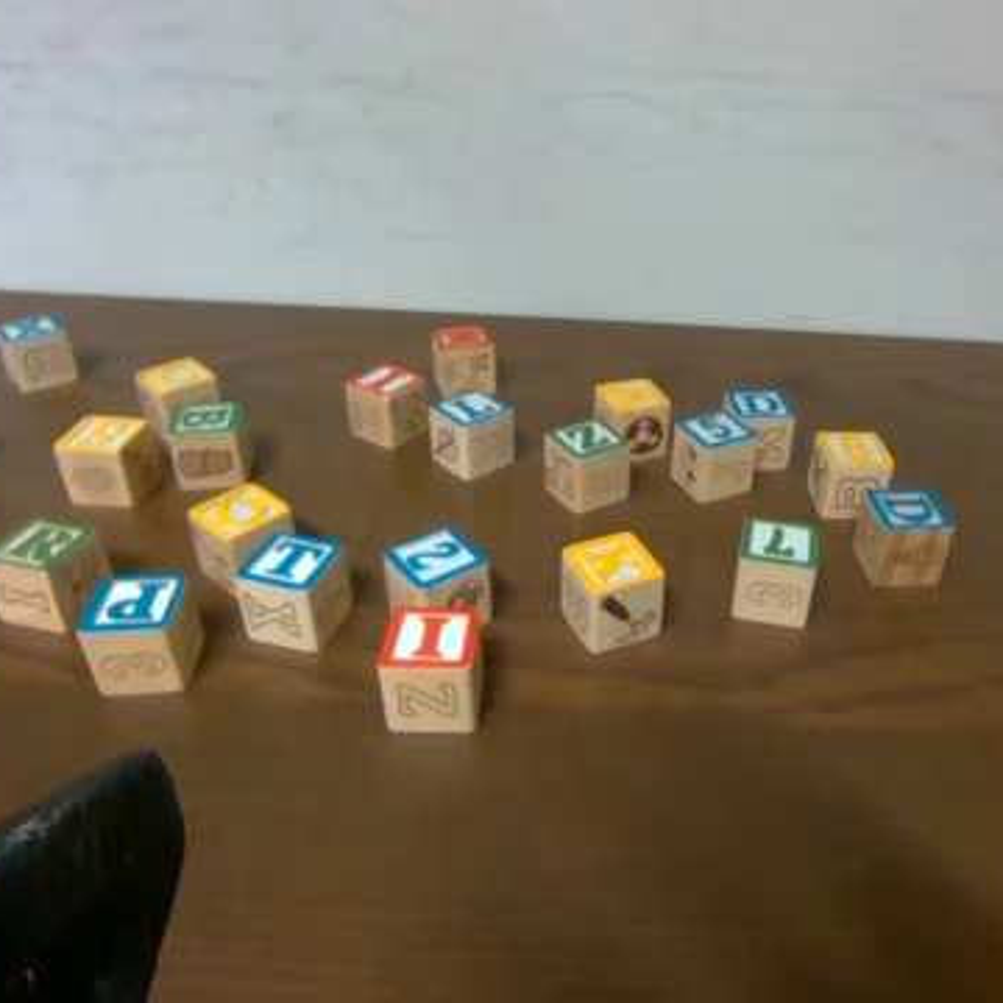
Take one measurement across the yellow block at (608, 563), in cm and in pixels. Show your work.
Actual size ≈ 2.7 cm
Edge pixels: (578, 571), (649, 553)
Size in the image = √((649 − 578)² + (571 − 553)²) = 73 px
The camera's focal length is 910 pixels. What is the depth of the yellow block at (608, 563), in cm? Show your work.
Depth = focal length × actual size / size in the image = 910 × 2.7 / 73 = 33.7 cm
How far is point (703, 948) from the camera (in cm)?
24.4
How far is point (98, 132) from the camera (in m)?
0.551
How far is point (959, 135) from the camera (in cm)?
53.7
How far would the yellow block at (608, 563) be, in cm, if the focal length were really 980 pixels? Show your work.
Depth = focal length × actual size / size in the image = 980 × 2.7 / 73 = 36.2 cm
